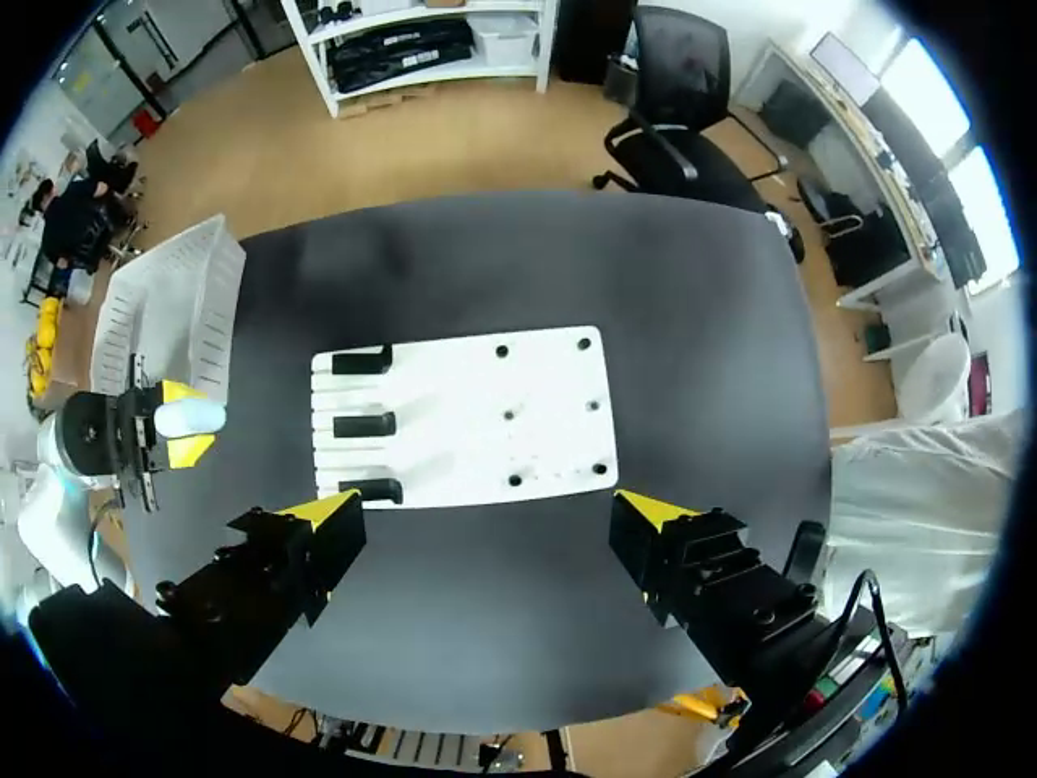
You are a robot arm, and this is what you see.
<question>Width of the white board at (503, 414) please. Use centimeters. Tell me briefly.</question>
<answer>About 15.7 centimetres across.</answer>
